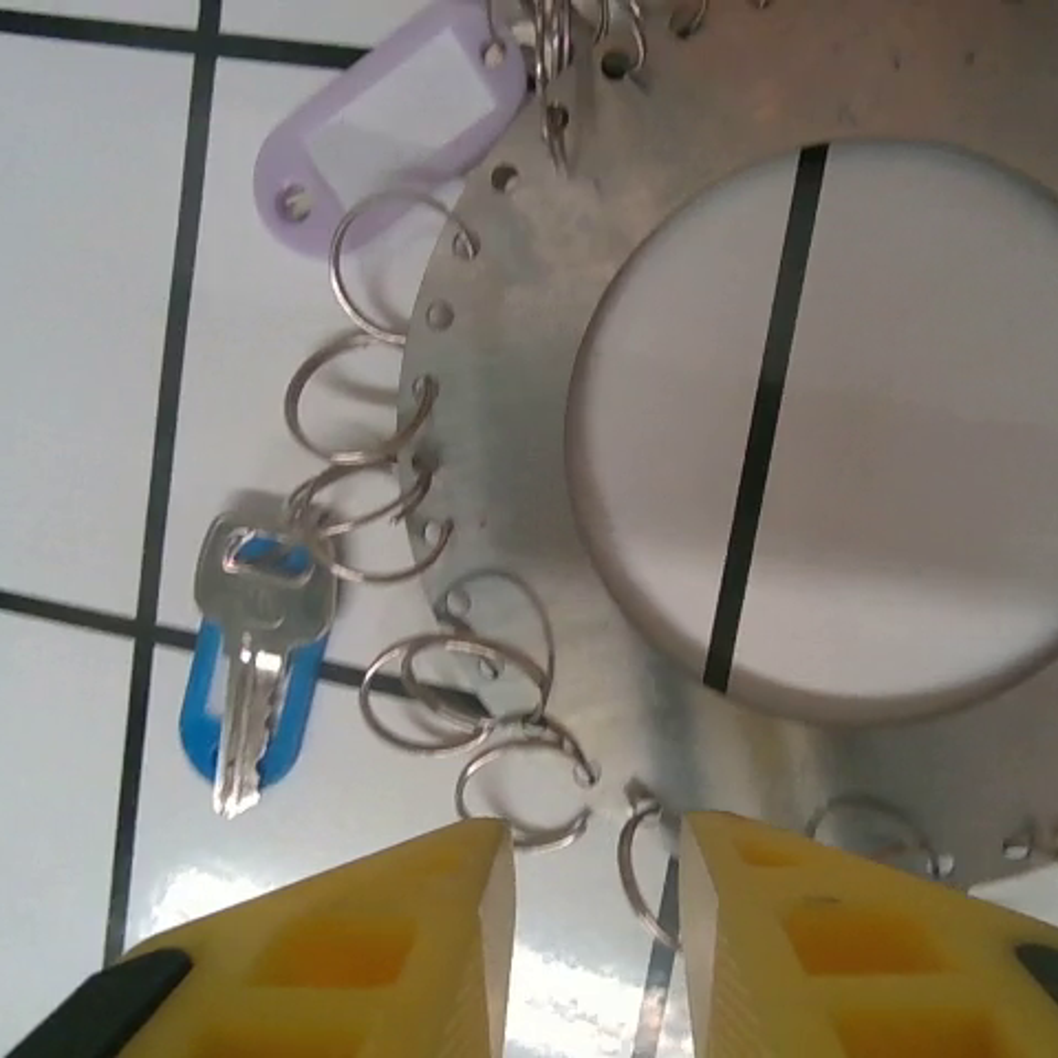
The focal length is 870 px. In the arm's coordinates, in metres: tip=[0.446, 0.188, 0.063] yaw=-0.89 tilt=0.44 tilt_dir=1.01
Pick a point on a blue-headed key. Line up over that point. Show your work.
Blue-headed key: at (252, 662)
Where the gripper would land: (639, 735)
Error right in the picture ≈ -0.067 m
Error up in the picture ≈ 0.011 m
Picture right, in the arm's axes = (cos(yaw), sin(yaw)) = (cos(-0.89), sin(-0.89)) = (0.629, -0.777)
Picture up, in the arm's axes = (-sin(yaw), cos(yaw)) = (0.777, 0.629)
Move = error right × picture right + error up × picture up = -0.067 × (0.629, -0.777) + 0.011 × (0.777, 0.629) = (-0.034, 0.059) m
Target = tip + move = (0.446, 0.188) + (-0.034, 0.059) = (0.412, 0.247) m
Length of the move = √((-0.034)² + 0.059²) = 0.068 m
Lined up already (within 0.02 m)? 0.068 ≥ 0.02, so no
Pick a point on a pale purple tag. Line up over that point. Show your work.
Pale purple tag: at (393, 133)
Where the gripper would land: (639, 735)
Error right in the picture ≈ -0.037 m
Error up in the picture ≈ 0.098 m
Picture right, in the arm's axes = (cos(yaw), sin(yaw)) = (cos(-0.89), sin(-0.89)) = (0.629, -0.777)
Picture up, in the arm's axes = (-sin(yaw), cos(yaw)) = (0.777, 0.629)
Move = error right × picture right + error up × picture up = -0.037 × (0.629, -0.777) + 0.098 × (0.777, 0.629) = (0.053, 0.090) m
Target = tip + move = (0.446, 0.188) + (0.053, 0.090) = (0.499, 0.278) m
Length of the move = √(0.053² + 0.090²) = 0.104 m
Lined up already (within 0.02 m)? 0.104 ≥ 0.02, so no
